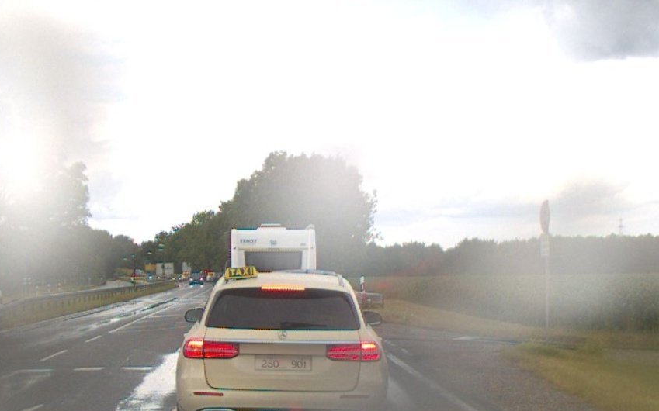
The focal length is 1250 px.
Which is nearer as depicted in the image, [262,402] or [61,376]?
[262,402]

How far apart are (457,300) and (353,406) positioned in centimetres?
5697

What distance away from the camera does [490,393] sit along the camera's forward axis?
1666 centimetres

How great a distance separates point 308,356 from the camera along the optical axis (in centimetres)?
996

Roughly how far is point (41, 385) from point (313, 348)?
7.77 m

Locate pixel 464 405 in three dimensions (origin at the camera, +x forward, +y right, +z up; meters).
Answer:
(14.47, 1.56, -2.20)

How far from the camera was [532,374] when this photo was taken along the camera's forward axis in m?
20.1

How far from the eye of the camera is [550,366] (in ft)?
68.7

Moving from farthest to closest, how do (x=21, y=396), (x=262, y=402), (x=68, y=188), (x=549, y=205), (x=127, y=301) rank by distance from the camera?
(x=127, y=301), (x=68, y=188), (x=549, y=205), (x=21, y=396), (x=262, y=402)

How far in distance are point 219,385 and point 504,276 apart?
174ft

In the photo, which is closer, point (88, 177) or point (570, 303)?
point (570, 303)

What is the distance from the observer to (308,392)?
9.98 m

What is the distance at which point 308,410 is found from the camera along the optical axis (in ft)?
32.4

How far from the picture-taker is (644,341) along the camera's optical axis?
1318 inches

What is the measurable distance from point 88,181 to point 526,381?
175 feet

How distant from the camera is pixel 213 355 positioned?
1000 centimetres

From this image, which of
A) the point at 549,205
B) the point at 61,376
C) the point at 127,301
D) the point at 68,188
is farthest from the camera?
the point at 127,301

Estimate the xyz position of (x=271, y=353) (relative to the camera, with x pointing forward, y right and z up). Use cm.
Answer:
(1000, -47, -113)

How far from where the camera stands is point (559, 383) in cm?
1857

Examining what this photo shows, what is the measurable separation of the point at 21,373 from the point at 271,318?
10.1 m

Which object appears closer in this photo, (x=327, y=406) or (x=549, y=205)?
(x=327, y=406)

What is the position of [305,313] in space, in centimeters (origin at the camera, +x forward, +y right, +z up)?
(1002, -20, -83)

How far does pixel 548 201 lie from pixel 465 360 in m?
4.21
